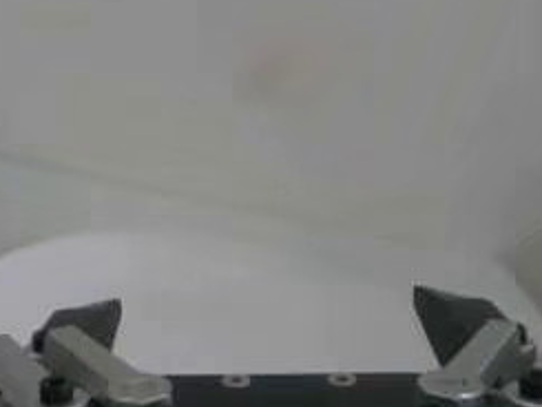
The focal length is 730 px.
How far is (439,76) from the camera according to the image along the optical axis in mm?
697

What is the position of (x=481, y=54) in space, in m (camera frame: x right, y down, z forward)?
(0.199, -0.142, 0.690)

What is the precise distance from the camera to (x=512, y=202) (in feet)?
2.413

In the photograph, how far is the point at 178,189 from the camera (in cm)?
73.1

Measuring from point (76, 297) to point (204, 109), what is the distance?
0.287 m

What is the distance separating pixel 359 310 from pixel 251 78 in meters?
0.267

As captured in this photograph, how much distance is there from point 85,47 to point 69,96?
0.051m

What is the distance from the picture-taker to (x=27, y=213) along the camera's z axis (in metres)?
0.608

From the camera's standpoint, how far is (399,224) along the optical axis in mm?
741

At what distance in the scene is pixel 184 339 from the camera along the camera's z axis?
45.9 cm

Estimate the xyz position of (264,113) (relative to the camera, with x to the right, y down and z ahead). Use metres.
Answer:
(-0.007, -0.088, 0.708)

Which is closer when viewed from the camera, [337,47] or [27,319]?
[27,319]

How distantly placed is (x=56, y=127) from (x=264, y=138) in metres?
0.207

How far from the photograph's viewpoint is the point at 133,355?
0.431 m

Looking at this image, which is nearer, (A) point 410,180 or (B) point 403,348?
(B) point 403,348

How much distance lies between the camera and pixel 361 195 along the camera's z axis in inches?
28.90

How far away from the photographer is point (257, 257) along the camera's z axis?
57.5 centimetres

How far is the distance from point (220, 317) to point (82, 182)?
273 millimetres

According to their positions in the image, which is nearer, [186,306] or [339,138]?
[186,306]

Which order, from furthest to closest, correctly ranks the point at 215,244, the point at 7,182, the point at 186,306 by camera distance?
the point at 7,182, the point at 215,244, the point at 186,306

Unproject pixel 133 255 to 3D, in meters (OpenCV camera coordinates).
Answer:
(-0.099, 0.037, 0.525)

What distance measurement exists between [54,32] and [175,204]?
0.205 metres

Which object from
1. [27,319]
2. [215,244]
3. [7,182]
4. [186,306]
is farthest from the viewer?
[7,182]
